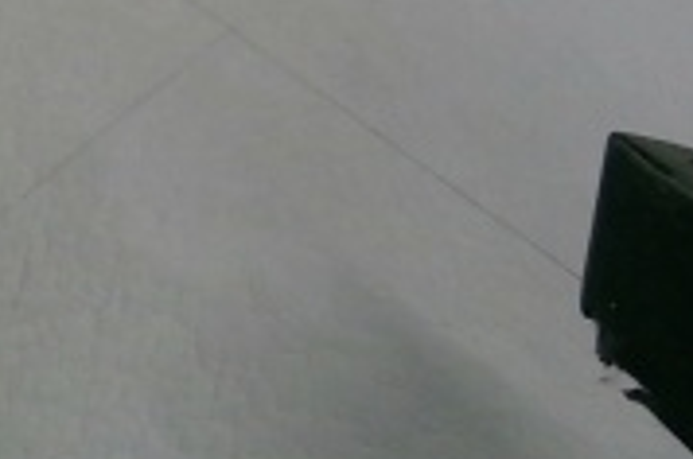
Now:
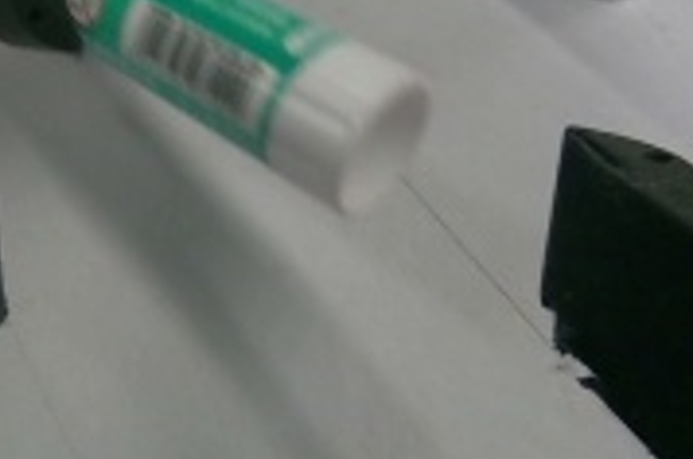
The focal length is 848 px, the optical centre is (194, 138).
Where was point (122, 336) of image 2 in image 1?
out of view
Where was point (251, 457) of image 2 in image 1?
out of view
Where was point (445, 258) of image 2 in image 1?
out of view
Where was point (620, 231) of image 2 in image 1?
on the gripper
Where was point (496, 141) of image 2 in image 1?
out of view
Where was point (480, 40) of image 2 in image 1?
out of view
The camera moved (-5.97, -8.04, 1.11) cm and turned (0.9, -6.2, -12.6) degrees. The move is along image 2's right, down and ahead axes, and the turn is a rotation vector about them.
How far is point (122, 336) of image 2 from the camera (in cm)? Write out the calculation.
Match in image 1: out of view, so can't triangulate
Estimated depth: about 17.4 cm
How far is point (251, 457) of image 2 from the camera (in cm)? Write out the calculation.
Match in image 1: out of view, so can't triangulate
Estimated depth: about 16.0 cm
